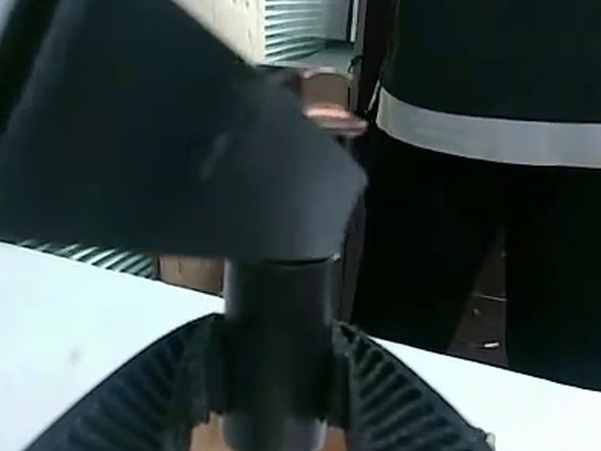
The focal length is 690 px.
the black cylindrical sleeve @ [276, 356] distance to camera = 12.6 centimetres
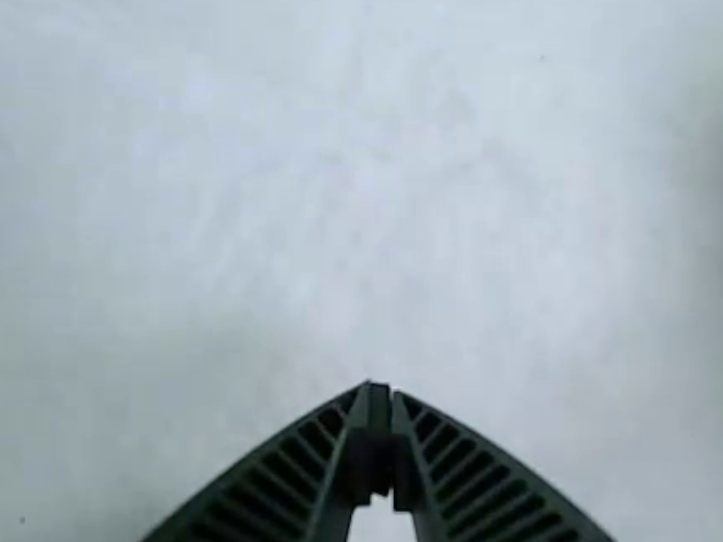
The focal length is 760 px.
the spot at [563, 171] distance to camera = 20.5 centimetres
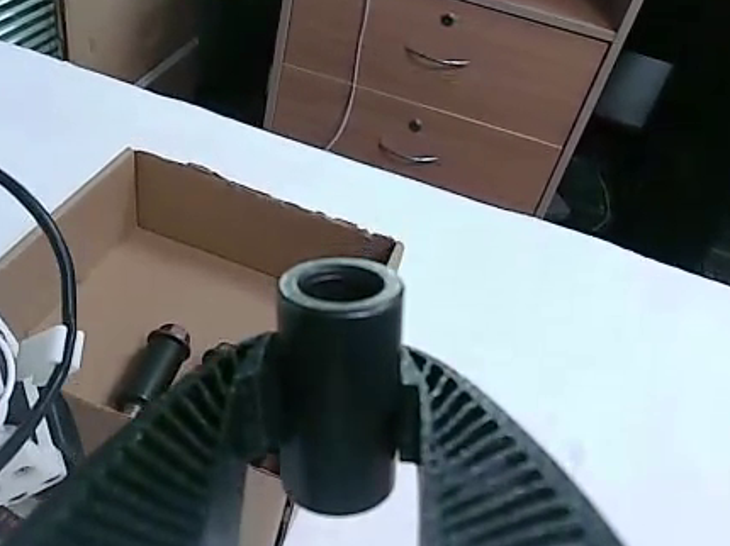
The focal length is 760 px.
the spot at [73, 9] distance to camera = 157.3 centimetres
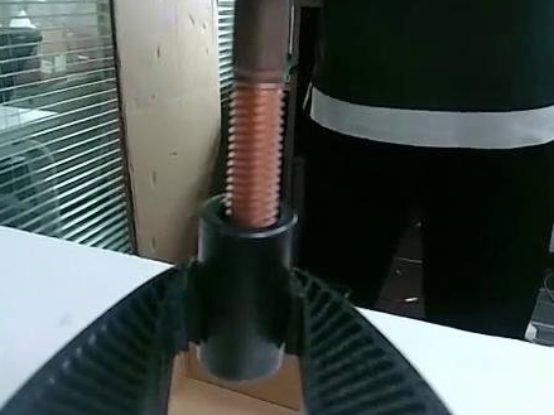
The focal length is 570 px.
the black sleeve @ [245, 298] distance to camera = 12.6 centimetres
